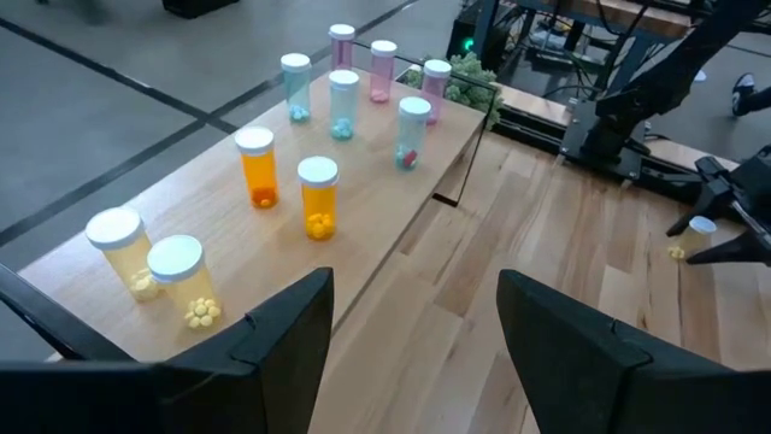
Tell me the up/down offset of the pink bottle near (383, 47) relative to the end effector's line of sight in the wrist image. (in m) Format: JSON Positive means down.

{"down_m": -0.086}

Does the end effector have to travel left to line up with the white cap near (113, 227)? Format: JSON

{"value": true}

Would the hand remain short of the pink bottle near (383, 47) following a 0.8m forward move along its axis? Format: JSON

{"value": false}

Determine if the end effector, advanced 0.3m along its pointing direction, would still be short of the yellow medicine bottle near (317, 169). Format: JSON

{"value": false}

